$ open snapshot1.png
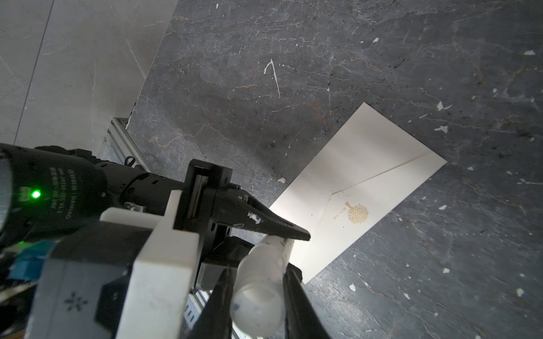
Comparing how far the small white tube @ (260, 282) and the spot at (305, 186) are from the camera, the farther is the spot at (305, 186).
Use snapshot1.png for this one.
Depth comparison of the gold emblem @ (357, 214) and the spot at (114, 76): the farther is the spot at (114, 76).
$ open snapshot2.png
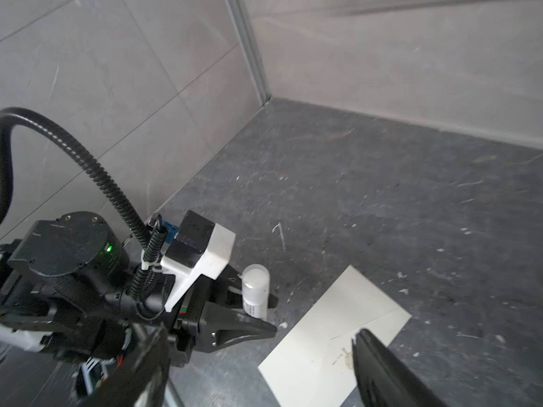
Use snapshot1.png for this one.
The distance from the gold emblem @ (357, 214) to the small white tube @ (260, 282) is 206 mm.
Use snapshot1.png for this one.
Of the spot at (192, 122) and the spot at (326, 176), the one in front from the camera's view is the spot at (326, 176).
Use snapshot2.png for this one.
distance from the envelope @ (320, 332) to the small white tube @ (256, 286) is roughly 215 mm
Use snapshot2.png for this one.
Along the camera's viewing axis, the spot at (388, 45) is 518 mm out.
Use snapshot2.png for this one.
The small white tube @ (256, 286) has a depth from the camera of 217 mm.
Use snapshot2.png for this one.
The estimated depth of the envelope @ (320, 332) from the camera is 373 mm.
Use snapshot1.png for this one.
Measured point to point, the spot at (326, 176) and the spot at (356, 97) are 107 mm apart.
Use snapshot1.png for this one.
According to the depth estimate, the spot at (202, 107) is 403 mm from the camera.
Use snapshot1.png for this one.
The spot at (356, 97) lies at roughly 256 mm from the camera.
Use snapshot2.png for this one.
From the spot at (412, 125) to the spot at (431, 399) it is 616 mm.
